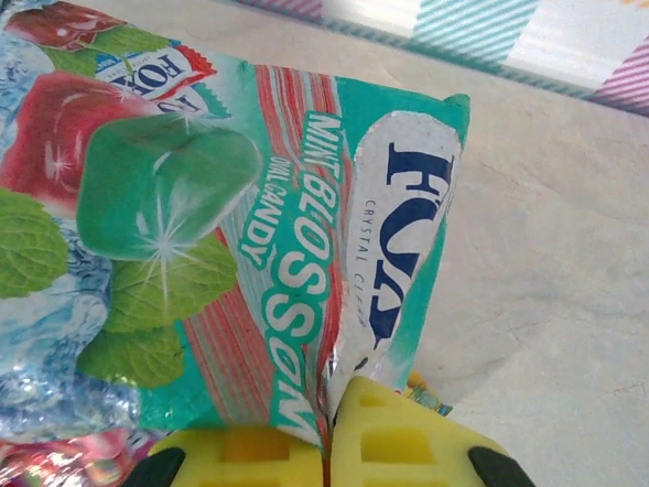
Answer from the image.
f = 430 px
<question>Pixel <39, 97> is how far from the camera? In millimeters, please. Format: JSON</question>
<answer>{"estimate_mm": 79}</answer>
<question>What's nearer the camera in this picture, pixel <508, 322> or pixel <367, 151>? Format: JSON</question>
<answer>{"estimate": "pixel <367, 151>"}</answer>
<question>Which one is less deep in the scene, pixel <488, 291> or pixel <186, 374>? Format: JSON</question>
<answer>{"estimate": "pixel <186, 374>"}</answer>
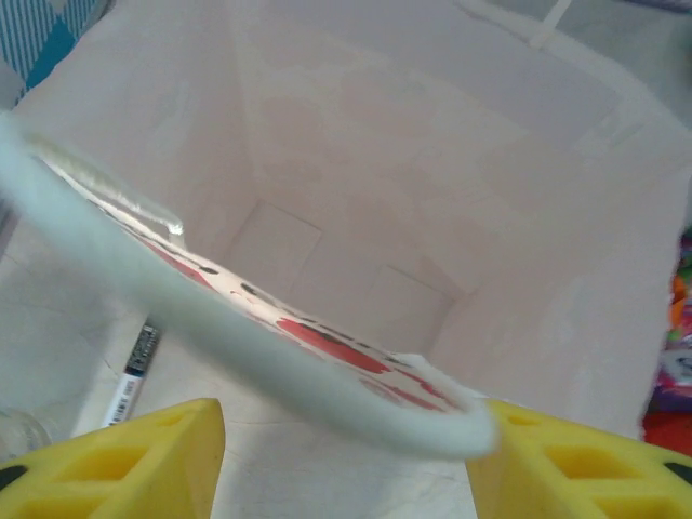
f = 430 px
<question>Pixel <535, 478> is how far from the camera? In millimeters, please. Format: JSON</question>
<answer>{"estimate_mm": 61}</answer>
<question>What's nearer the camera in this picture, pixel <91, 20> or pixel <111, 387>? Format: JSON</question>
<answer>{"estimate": "pixel <111, 387>"}</answer>
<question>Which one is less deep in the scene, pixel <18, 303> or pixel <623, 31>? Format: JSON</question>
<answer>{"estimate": "pixel <18, 303>"}</answer>
